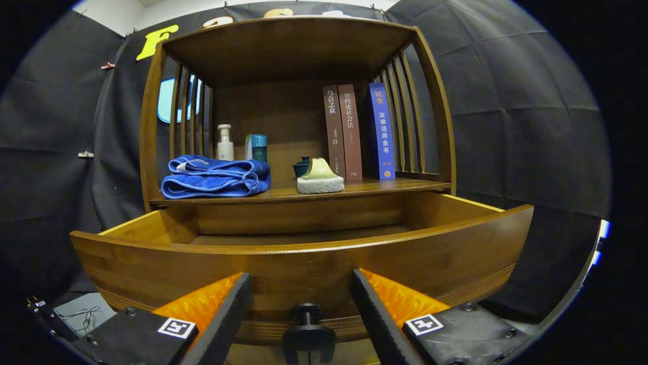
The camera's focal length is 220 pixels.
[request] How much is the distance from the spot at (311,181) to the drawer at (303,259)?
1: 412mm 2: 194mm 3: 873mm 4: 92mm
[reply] 2
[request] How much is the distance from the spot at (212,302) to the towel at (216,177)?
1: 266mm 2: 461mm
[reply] 1
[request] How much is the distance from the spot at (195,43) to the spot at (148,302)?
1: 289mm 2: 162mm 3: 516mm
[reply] 3
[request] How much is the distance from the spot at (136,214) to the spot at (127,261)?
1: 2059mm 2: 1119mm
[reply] 2
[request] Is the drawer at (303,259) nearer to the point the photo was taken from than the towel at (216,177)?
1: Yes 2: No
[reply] 1
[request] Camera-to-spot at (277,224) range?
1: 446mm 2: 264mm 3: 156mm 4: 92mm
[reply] 1
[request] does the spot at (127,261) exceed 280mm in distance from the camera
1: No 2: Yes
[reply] 1
